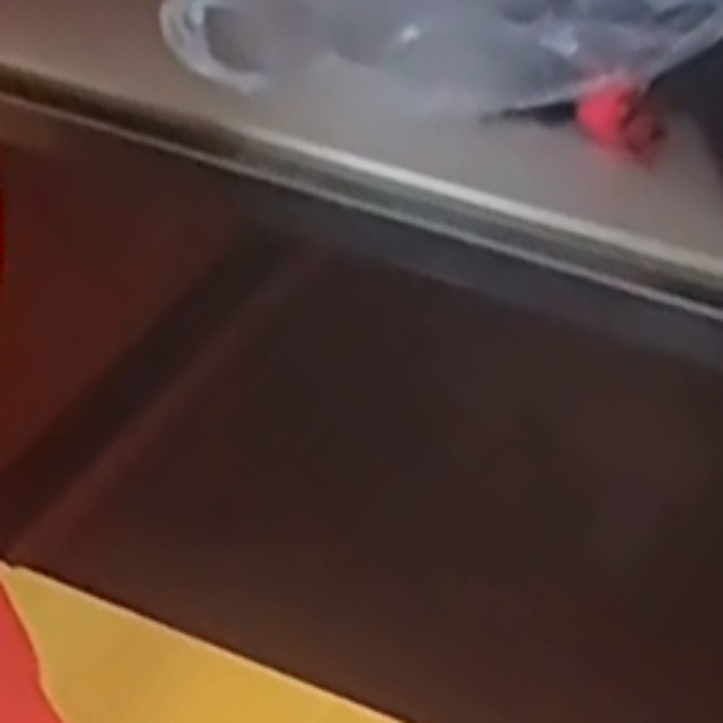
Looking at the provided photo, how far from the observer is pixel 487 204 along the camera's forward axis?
69.2 centimetres

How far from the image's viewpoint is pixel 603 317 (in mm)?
674

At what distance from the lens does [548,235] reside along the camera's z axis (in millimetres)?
684

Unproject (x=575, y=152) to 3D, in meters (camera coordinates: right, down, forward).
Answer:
(0.092, -0.090, 0.701)

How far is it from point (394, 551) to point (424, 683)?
147 millimetres

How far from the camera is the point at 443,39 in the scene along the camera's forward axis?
740mm

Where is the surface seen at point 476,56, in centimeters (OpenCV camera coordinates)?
(5.2, -13.7, 73.2)

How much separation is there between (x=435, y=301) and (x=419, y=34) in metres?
0.127

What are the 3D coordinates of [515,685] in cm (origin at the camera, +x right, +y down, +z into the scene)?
(11.0, 23.1, 111.8)

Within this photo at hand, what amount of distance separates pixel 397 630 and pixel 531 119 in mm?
506

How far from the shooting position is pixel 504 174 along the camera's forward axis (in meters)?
0.694

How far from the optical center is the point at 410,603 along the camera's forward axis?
1.076 m

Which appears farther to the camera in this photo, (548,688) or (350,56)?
(548,688)

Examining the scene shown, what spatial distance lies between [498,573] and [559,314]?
37.2 cm

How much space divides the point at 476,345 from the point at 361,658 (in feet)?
1.318

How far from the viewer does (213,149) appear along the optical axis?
2.352 feet

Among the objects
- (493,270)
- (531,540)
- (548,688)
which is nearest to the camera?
(493,270)

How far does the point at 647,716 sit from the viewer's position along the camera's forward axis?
1085 millimetres

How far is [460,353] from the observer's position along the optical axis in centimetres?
81.9

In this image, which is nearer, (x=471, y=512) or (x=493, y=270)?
(x=493, y=270)

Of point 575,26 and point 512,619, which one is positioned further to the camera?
point 512,619

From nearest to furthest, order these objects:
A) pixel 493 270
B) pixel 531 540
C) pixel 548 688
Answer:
pixel 493 270, pixel 531 540, pixel 548 688

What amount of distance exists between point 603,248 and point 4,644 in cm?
32.9
